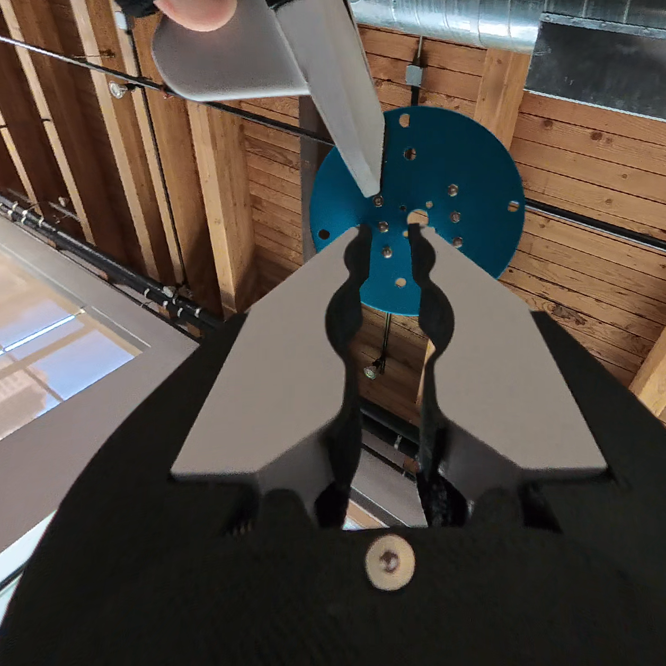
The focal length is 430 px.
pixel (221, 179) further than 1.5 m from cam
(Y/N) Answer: Y
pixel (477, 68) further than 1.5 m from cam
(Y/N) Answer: Y
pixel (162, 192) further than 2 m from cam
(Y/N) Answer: Y
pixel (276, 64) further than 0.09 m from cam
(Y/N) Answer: Y
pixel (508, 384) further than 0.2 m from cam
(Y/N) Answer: N
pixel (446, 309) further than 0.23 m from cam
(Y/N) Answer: N
